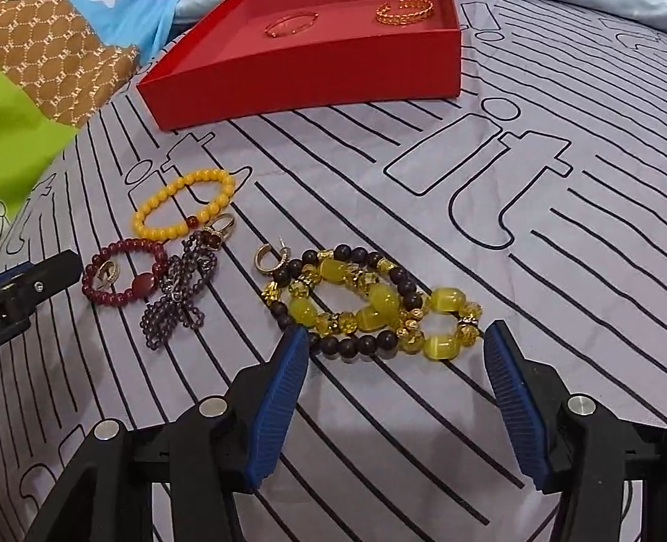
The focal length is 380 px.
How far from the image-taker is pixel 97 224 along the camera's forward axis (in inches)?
9.67

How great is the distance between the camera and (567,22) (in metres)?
0.27

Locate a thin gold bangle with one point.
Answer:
[292, 24]

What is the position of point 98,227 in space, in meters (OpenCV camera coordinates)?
(-0.176, -0.027, 0.244)

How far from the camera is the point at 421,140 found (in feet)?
0.69

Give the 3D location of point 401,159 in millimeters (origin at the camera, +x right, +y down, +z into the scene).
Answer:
(37, -62, 206)

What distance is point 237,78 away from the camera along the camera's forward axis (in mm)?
235

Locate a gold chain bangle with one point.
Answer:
[404,10]

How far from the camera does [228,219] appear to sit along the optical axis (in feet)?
0.70

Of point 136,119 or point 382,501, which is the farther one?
point 136,119

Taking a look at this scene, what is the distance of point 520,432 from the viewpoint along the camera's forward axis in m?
0.08

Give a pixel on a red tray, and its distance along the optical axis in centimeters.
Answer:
(307, 75), 22.7 centimeters

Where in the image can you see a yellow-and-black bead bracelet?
(375, 304)

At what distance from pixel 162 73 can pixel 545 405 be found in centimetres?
34.1

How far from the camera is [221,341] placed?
174mm

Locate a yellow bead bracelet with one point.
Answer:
(185,203)

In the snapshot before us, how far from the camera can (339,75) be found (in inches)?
8.83

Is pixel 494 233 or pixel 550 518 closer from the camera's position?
pixel 550 518

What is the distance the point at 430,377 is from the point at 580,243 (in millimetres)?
95

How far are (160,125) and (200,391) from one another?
22.4cm

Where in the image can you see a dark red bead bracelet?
(122, 271)

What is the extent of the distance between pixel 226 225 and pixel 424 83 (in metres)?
0.15

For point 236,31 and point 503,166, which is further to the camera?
point 236,31
